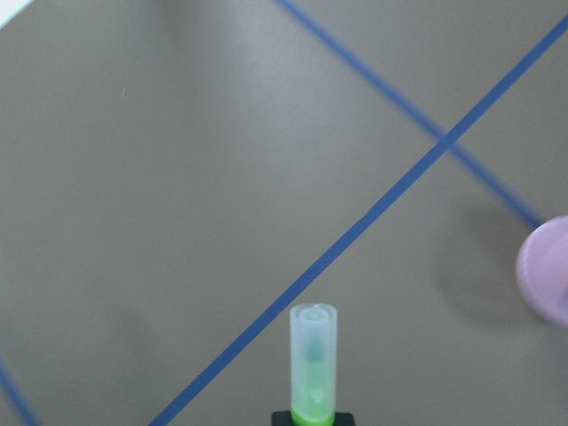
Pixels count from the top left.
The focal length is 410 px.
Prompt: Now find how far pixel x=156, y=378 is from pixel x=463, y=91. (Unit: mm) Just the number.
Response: 379

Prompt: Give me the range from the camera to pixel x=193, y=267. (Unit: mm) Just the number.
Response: 369

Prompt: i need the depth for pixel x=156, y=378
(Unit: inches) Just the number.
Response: 13.6

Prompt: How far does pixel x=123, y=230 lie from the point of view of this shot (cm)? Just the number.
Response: 38.4

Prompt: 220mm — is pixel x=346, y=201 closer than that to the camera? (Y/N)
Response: N

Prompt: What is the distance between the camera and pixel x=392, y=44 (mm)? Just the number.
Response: 410

